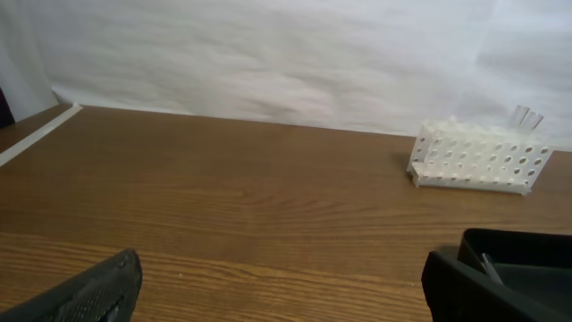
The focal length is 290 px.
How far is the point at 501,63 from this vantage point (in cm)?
53.8

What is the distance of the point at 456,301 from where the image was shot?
75 millimetres

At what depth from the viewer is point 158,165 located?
46.8cm

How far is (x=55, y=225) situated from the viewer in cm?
34.0

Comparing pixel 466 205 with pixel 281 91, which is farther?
pixel 281 91

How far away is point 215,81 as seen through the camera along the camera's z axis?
1.995 feet

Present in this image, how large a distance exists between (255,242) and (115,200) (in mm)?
202

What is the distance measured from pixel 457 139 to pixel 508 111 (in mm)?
258

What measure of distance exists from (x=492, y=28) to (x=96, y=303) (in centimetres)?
67.1

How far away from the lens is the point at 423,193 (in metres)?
0.44

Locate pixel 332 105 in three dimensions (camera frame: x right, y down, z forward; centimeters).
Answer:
(11.0, -11.9, 61.1)

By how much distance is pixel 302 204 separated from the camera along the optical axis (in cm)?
40.4

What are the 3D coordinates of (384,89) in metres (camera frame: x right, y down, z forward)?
(0.212, -0.145, 0.583)

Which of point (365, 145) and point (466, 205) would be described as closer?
point (466, 205)

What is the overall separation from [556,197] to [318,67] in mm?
450

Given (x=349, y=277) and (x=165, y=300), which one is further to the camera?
(x=349, y=277)

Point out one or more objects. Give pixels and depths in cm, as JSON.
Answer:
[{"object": "tray", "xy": [524, 243], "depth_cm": 31.8}, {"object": "rack", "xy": [479, 160], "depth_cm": 43.7}]

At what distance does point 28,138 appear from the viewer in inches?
20.45
